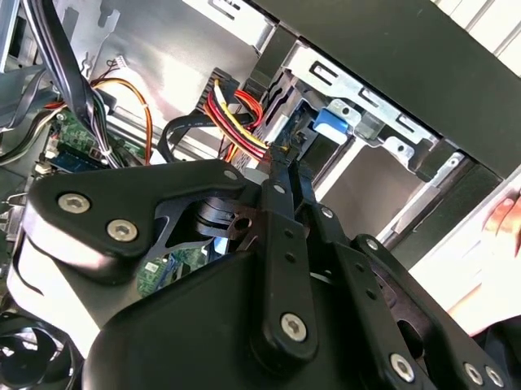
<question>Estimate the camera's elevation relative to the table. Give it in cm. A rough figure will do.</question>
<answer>31 centimeters</answer>
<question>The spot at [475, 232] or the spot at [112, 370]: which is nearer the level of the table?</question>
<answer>the spot at [475, 232]</answer>
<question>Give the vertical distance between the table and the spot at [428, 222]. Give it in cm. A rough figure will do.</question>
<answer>18 centimeters</answer>
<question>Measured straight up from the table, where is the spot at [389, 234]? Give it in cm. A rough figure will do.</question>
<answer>17 centimeters</answer>
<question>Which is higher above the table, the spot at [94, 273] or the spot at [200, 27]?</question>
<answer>the spot at [94, 273]</answer>
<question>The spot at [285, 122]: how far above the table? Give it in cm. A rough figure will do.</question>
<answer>15 centimeters</answer>
